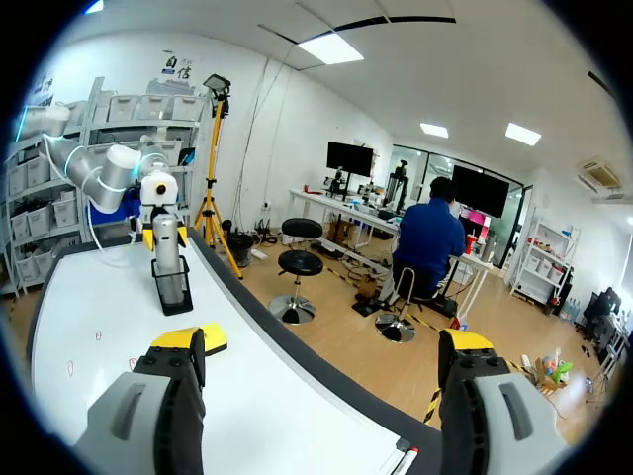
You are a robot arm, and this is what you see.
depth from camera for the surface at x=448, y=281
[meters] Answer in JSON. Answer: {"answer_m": 2.12}
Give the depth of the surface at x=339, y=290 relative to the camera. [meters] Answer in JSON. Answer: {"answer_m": 2.04}
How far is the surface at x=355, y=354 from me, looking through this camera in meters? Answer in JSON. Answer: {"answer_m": 1.27}
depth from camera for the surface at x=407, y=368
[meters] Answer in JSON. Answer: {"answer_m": 1.17}
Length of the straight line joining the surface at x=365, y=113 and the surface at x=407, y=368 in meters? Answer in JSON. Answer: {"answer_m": 4.72}
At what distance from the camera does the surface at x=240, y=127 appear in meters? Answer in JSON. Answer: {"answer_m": 2.26}
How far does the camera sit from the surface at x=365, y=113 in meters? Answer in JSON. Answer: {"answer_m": 3.97}
